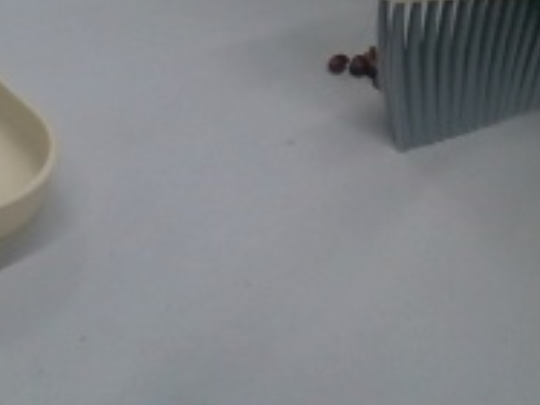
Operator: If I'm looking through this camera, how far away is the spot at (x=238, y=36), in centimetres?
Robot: The depth is 33.3 centimetres.
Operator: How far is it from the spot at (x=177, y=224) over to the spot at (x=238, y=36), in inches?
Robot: Estimated: 5.9 inches.
